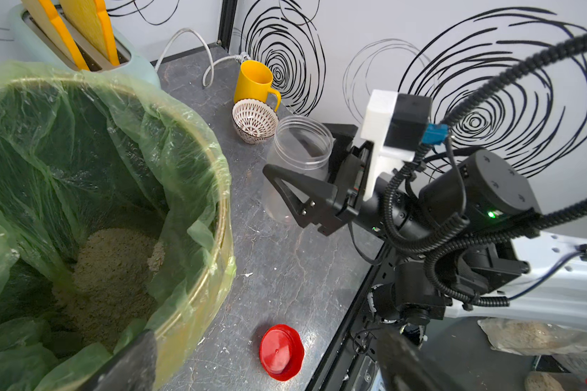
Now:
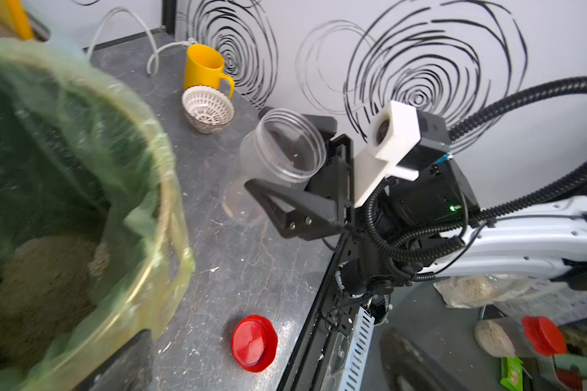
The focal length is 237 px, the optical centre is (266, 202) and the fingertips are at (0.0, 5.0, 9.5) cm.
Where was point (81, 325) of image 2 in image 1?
[152, 317]
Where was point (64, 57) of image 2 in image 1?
[150, 88]
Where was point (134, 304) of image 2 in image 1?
[194, 306]
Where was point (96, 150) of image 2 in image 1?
[165, 164]
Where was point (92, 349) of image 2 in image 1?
[158, 340]
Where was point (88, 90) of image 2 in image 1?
[166, 115]
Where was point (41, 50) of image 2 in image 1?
[133, 81]
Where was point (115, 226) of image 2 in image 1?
[171, 228]
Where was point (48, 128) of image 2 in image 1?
[129, 142]
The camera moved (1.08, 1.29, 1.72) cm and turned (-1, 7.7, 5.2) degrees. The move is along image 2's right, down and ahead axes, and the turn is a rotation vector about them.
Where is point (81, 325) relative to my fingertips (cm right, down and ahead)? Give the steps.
Same point in image 1: (152, 317)
Lens distortion: small
Without the rotation = (152, 317) rotated by (1, -7.7, -5.2) degrees = (123, 332)
Shift in x = 123 - 81 = 42 px
Pixels from centre = 123 - 266 = -143 px
Depth = (focal length * move right - pixels from centre * move ahead) / shift = (237 * 1.08 - (-143) * 1.72) / 42 = (255.96 - (-245.96)) / 42 = 501.92 / 42 = 12.0 cm
Right of the camera: about -9.4 cm
Down from the camera: about 5.8 cm
Offset = (right, down, depth) - fingertips = (-9.4, 5.8, 12.0) - (0.0, 5.0, 9.5) = (-9.4, 0.8, 2.5) cm
Would closing now pinch that exact spot? no
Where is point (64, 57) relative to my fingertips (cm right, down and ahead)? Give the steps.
Same point in image 1: (150, 88)
Lens distortion: small
Without the rotation = (150, 88) rotated by (1, -7.7, -5.2) degrees = (95, 87)
Shift in x = 95 - 64 = 31 px
Pixels from centre = 95 - 266 = -171 px
Depth = (focal length * move right - pixels from centre * move ahead) / shift = (237 * 1.08 - (-171) * 1.72) / 31 = (255.96 - (-294.12)) / 31 = 550.08 / 31 = 17.7 cm
Right of the camera: about -15.1 cm
Down from the camera: about -10.2 cm
Offset = (right, down, depth) - fingertips = (-15.1, -10.2, 17.7) - (0.0, 5.0, 9.5) = (-15.1, -15.2, 8.2) cm
Would closing now pinch that exact spot? no
